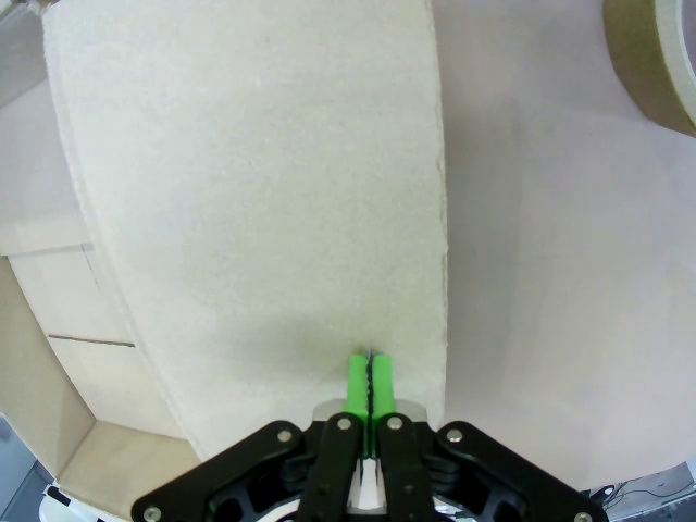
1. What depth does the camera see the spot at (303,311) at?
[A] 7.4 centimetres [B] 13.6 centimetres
[B] 13.6 centimetres
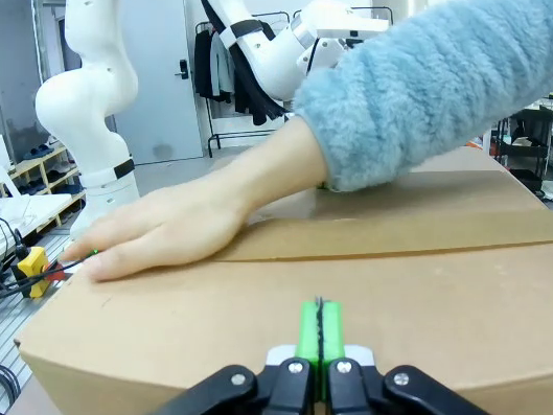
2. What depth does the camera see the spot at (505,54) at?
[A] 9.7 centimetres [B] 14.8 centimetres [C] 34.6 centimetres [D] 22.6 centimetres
[D] 22.6 centimetres
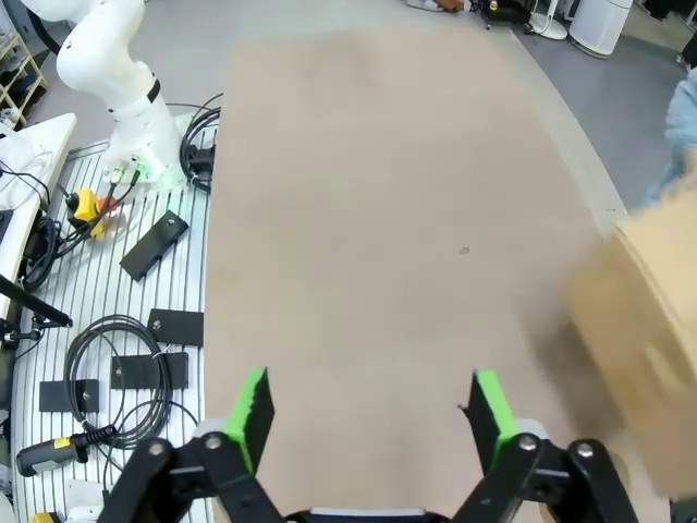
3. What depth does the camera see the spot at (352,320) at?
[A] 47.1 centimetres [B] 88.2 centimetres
[A] 47.1 centimetres
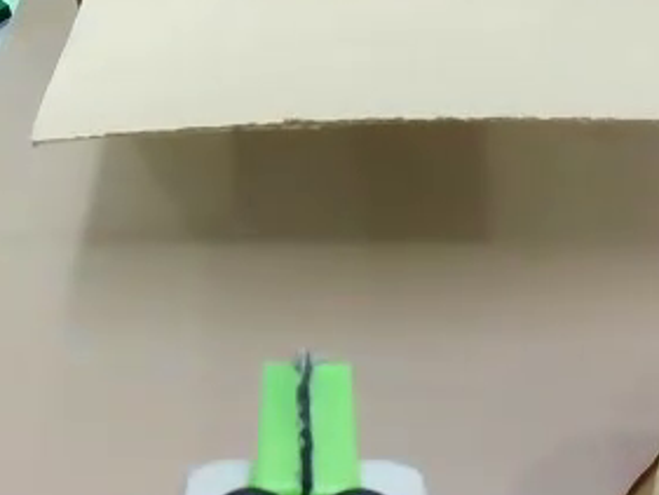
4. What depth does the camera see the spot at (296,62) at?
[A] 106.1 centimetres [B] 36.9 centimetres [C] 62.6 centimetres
[B] 36.9 centimetres
